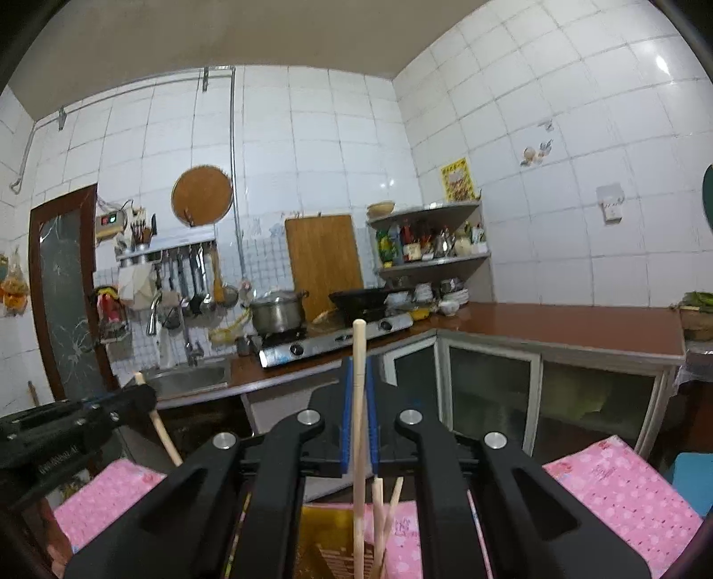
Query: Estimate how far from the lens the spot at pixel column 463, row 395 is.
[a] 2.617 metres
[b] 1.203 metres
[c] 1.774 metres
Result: b
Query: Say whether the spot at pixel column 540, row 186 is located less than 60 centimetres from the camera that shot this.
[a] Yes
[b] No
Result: b
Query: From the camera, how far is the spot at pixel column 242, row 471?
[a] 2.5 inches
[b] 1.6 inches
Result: a
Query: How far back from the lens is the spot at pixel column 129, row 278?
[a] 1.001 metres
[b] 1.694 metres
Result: a
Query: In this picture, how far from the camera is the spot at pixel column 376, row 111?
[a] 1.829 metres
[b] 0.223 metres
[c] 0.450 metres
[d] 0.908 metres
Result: a
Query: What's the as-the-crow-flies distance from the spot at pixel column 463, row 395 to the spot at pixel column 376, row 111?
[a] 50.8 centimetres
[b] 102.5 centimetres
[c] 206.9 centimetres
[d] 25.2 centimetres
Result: c
